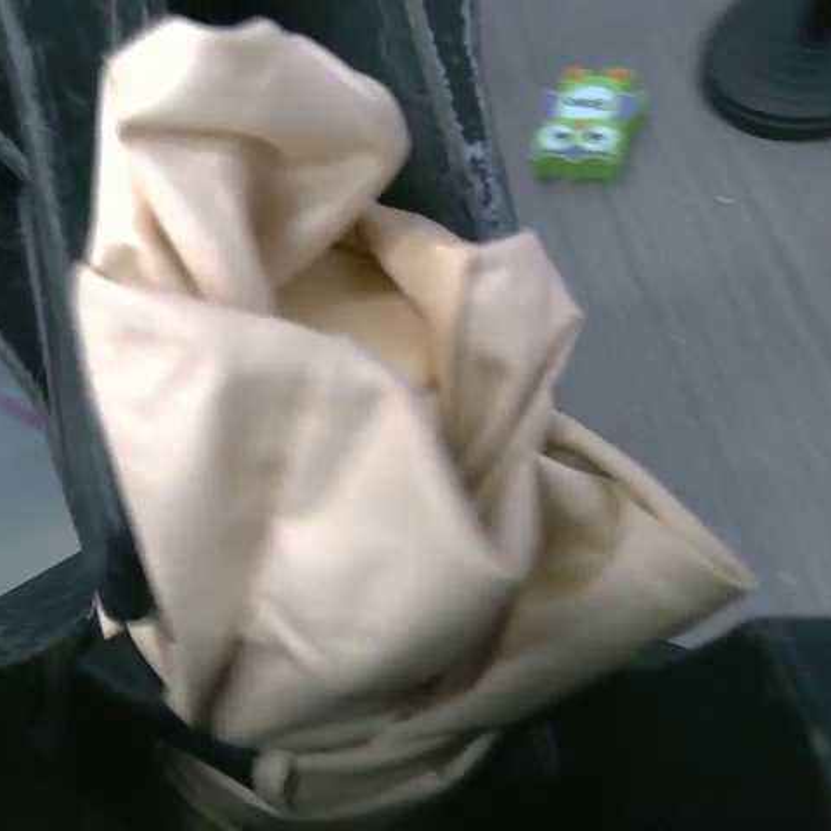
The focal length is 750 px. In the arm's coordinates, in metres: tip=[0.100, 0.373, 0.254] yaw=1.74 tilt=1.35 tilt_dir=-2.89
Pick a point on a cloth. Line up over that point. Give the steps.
Cloth: pixel (416, 553)
Where the gripper would land: (477, 667)
Gap right in the image ≈ 0.039 m (measured parallel to the ground, though from here the point appears left of the landing spot)
Gap up in the image ≈ -0.036 m (measured parallel to the ground, though from here the point appears above the landing spot)
Image right, in the arm's axes = (cos(yaw), sin(yaw)) = (cos(1.74), sin(1.74)) = (-0.168, 0.986)
Image up, in the arm's axes = (-sin(yaw), cos(yaw)) = (-0.986, -0.168)
Move = gap right × image right + gap up × image up = 0.039 × (-0.168, 0.986) + (-0.036) × (-0.986, -0.168) = (0.029, 0.045) m
New position = tip + move = (0.100, 0.373) + (0.029, 0.045) = (0.129, 0.418) m
Length of the move = √(0.029² + 0.045²) = 0.054 m
Lined up before the move (within 0.02 m)? 0.054 ≥ 0.02, so no
